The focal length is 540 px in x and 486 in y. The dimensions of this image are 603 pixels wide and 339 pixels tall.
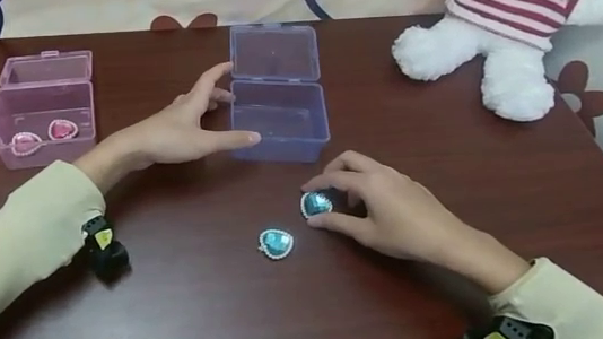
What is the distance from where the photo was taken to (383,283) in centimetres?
53.2

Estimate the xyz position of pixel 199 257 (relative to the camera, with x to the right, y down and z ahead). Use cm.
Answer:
(-9.5, 9.1, 51.0)

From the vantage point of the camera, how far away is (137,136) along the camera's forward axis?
0.444 meters

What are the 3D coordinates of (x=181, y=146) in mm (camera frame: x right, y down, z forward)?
(-106, -22, 471)

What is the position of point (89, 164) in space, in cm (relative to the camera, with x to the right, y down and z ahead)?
(-17.1, -0.3, 41.9)

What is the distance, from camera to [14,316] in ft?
1.462

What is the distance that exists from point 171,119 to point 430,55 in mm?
329

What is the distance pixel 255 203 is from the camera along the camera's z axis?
552 millimetres

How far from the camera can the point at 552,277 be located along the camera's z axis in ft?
1.513

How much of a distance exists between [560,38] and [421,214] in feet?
1.299

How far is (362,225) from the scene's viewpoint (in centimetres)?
50.9

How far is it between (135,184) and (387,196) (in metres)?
0.244

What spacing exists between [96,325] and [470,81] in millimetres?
516

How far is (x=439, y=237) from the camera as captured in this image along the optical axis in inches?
18.78

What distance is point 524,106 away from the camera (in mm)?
642

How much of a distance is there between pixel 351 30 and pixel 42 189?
492 millimetres

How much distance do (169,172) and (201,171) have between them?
0.033 m

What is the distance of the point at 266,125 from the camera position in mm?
603
